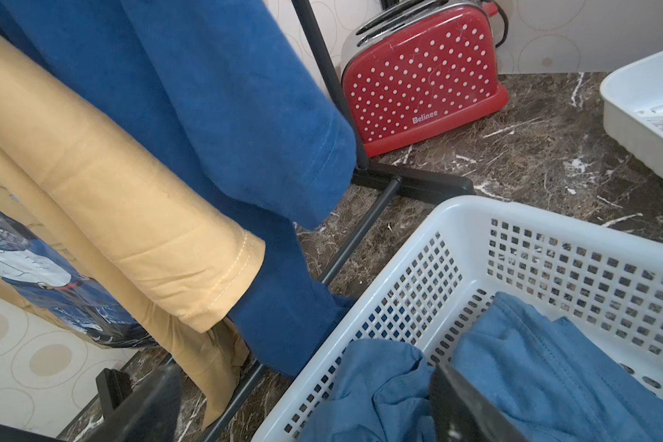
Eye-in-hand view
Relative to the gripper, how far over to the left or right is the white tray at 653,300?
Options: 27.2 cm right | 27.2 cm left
27.2 cm right
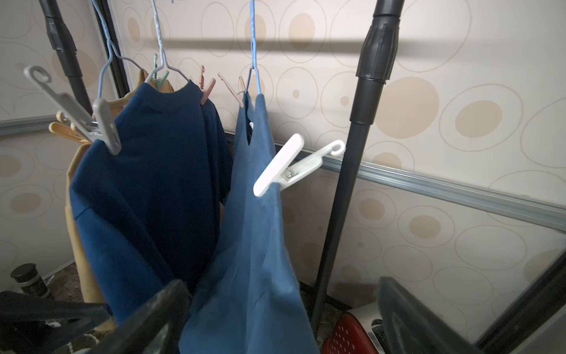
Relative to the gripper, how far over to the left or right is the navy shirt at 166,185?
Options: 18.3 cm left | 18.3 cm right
18.3 cm left
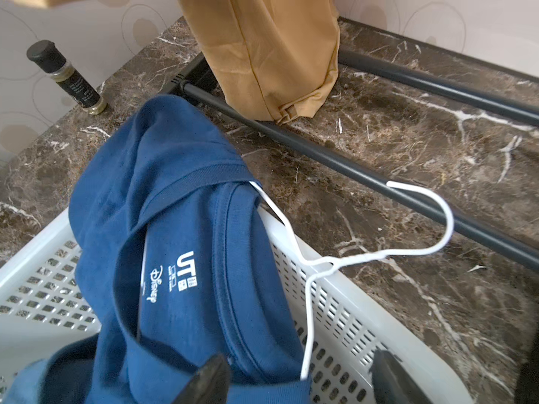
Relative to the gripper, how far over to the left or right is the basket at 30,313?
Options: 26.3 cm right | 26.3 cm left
26.3 cm left
